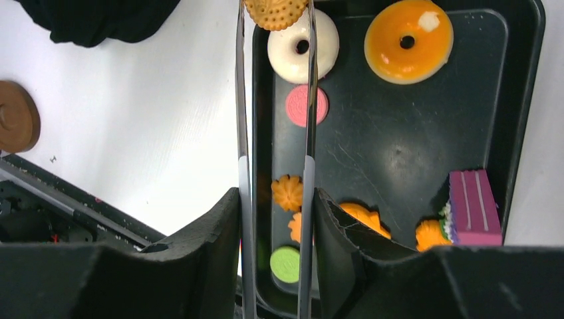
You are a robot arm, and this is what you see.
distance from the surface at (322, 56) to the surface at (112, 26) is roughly 24.8 cm
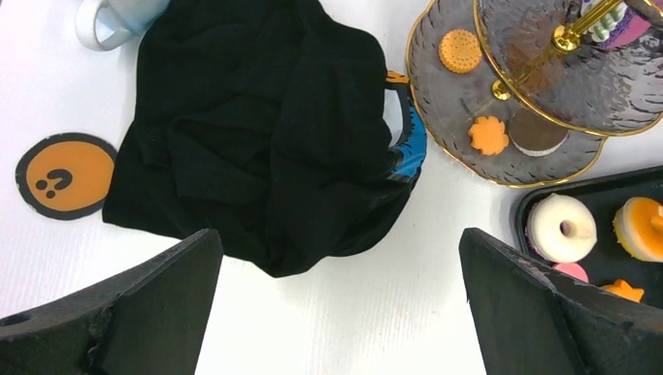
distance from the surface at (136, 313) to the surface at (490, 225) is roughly 40.2 cm
